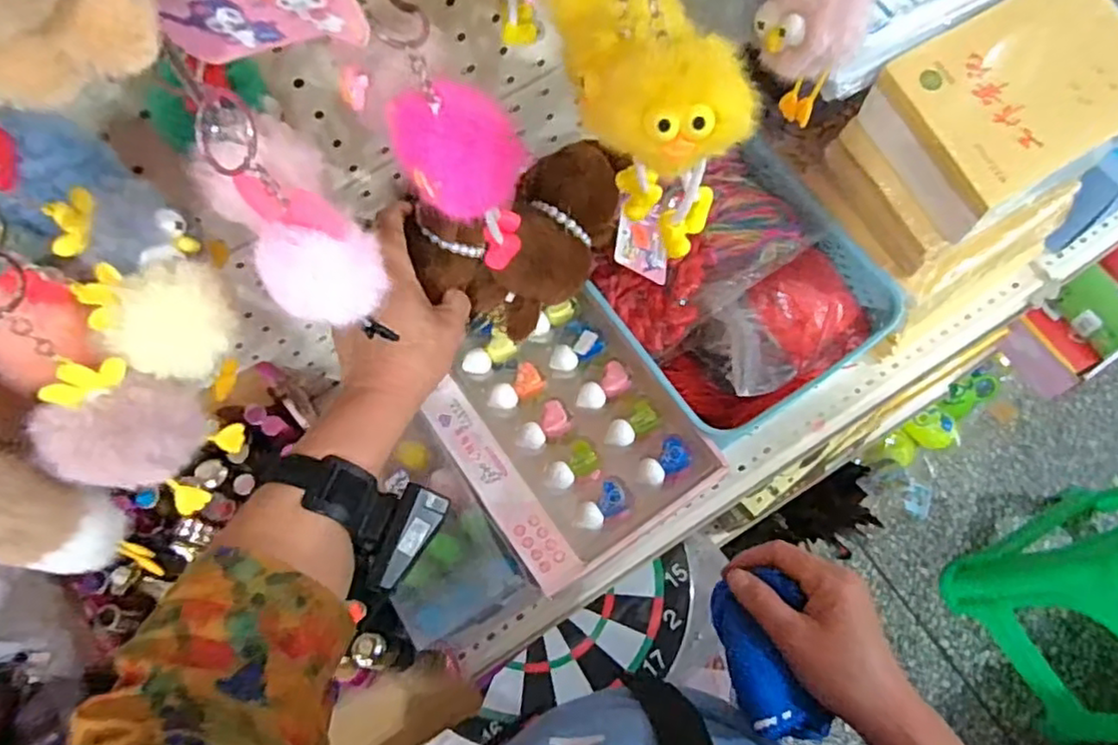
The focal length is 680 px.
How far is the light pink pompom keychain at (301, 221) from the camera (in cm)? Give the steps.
Edges: (205, 89), (363, 323)
Actual span ≈ 12.4 cm
Span in the image = √((363 − 205)² + (323 − 89)²) = 282 px
Distance = focal length × actual span ÷ span in the image = 680 × 12.4 ÷ 282 = 29.9 cm
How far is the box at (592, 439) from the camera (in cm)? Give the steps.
Edges: (476, 328), (630, 540)
Actual span ≈ 21.4 cm
Span in the image = √((630 − 476)² + (540 − 328)²) = 262 px
Distance = focal length × actual span ÷ span in the image = 680 × 21.4 ÷ 262 = 55.5 cm
